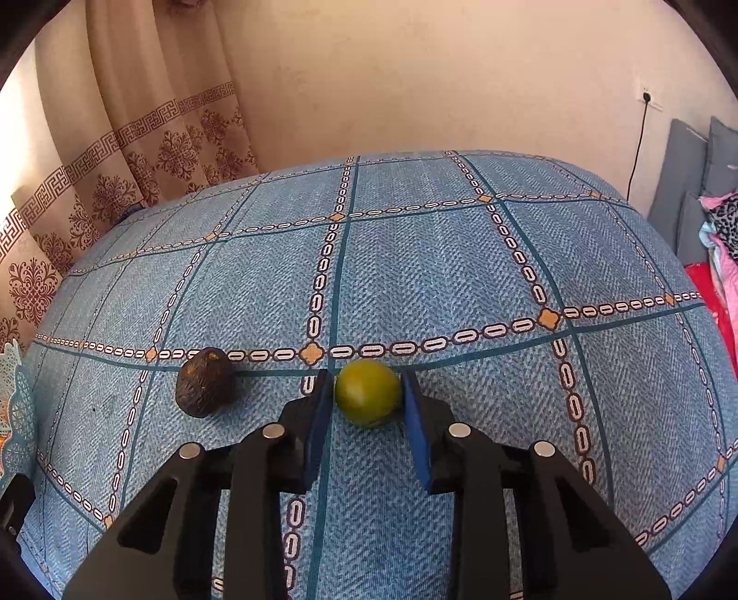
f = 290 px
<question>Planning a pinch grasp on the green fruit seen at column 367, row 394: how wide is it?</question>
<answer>2.6 centimeters</answer>
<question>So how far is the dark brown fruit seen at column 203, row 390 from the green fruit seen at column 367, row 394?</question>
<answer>7.6 centimeters</answer>
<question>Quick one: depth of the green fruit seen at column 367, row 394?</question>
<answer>10.4 centimeters</answer>
